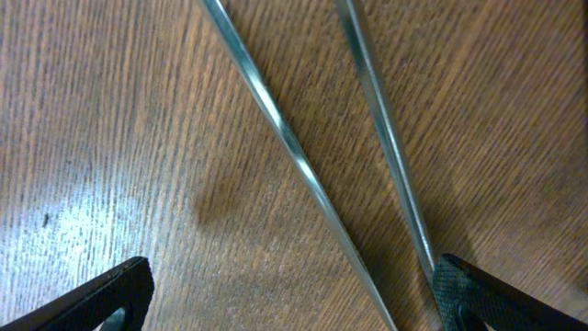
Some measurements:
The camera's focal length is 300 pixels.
The brown wood worktop at pixel (109, 138) sits 3.8 in from the camera.
Measured in 3D, the distance from the spot at (537, 29) to the brown wood worktop at pixel (109, 138) is 5.4 in.
The estimated distance from the spot at (197, 159) to the spot at (469, 256) is 4.3 in.
Along the camera's viewing axis, the spot at (56, 37) is 3.4 in out.
In terms of distance to the camera, between the spot at (537, 29) and the spot at (155, 261) the larger belongs to the spot at (155, 261).
The spot at (238, 76) lies at roughly 3.6 in from the camera.
